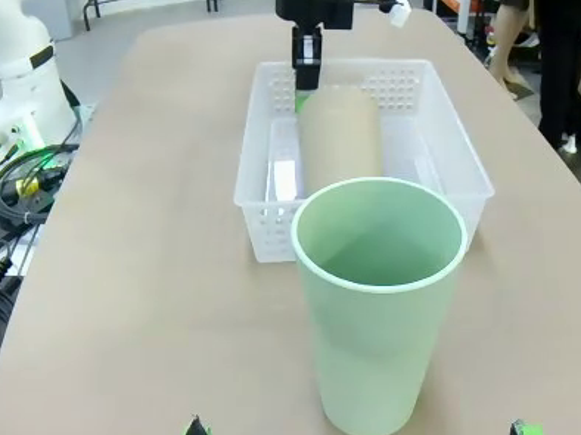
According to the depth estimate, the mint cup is 30.9 cm from the camera.
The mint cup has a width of 7.2 cm.
